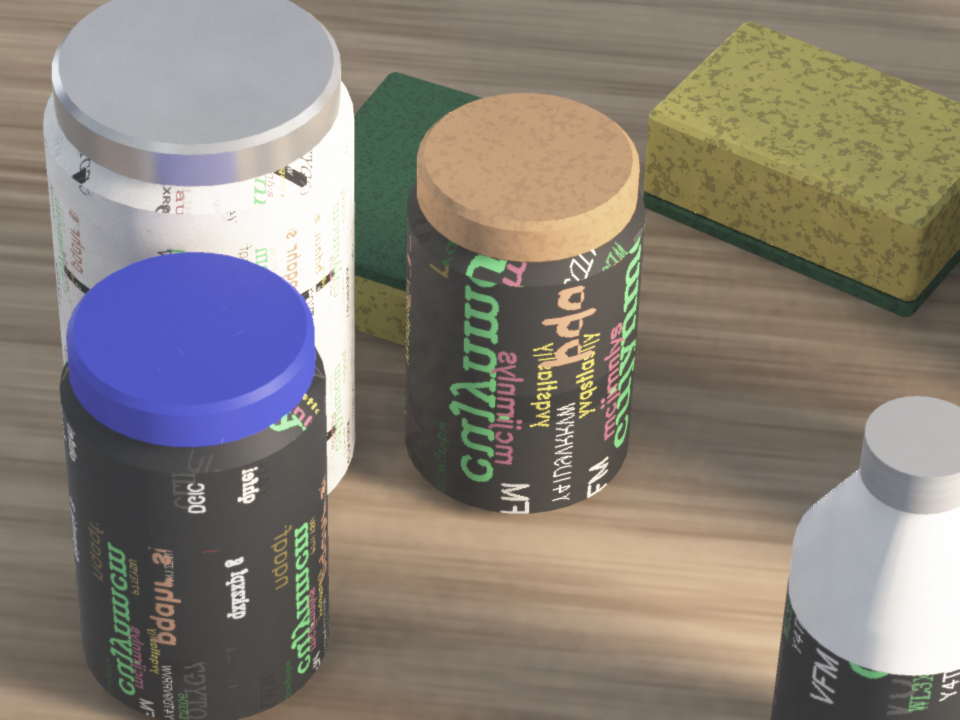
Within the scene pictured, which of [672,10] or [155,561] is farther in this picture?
[672,10]

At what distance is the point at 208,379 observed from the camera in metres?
0.828

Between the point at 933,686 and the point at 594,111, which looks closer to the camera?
the point at 933,686

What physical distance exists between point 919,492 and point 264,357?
17.6cm

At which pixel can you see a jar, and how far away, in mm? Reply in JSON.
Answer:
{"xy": [522, 302], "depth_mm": 905}

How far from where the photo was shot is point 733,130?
1.050m

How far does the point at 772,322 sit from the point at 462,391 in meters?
0.148

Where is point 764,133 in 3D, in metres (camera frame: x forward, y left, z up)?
(1.049, -0.095, 0.075)

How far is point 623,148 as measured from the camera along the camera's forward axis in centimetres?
91.8

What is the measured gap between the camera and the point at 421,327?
3.065 feet

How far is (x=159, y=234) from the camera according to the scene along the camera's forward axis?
0.873m

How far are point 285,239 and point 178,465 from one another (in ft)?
0.282

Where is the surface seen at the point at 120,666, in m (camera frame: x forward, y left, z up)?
(0.889, 0.101, -0.086)

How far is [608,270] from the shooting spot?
0.909 metres

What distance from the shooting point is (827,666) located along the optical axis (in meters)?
0.820

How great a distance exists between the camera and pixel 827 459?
3.252ft

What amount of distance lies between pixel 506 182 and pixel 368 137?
164mm

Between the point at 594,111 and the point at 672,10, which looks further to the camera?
the point at 672,10
